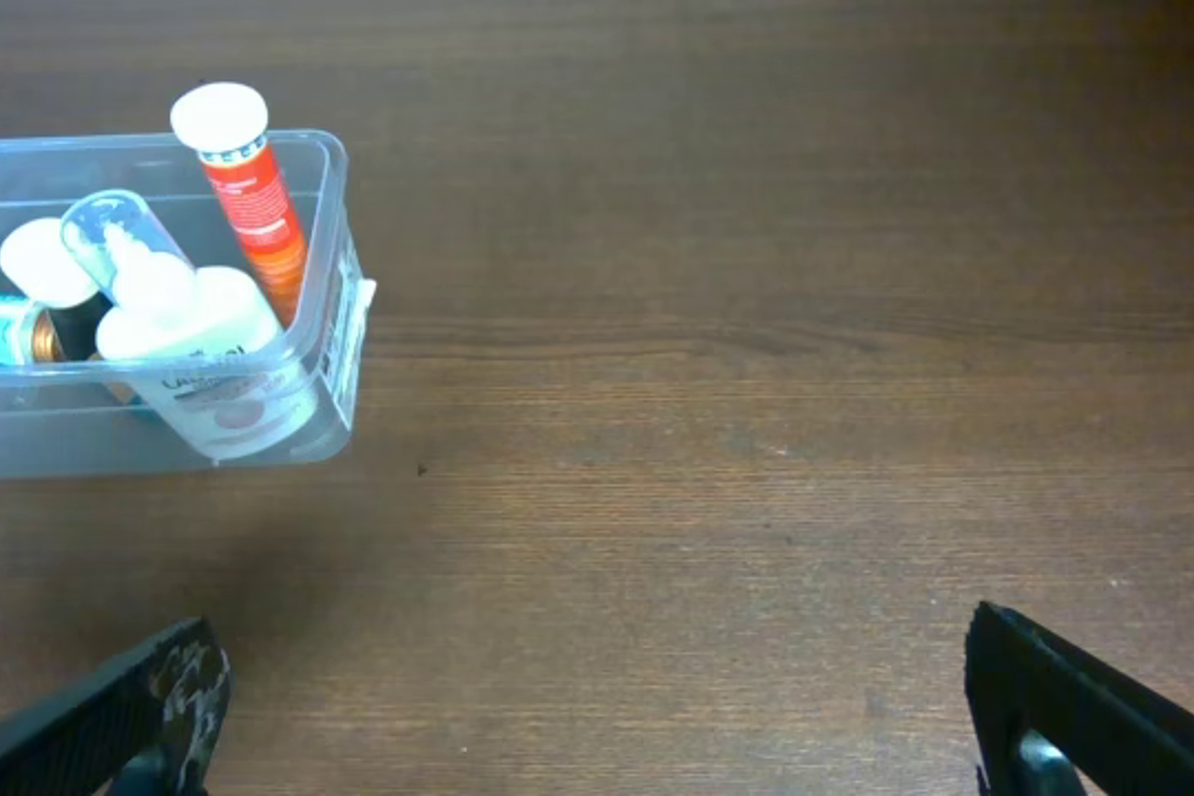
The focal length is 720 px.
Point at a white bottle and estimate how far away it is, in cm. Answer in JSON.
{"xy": [191, 312], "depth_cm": 26.6}
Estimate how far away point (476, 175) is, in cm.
45.8
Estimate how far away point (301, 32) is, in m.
0.55
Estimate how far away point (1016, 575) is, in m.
0.32
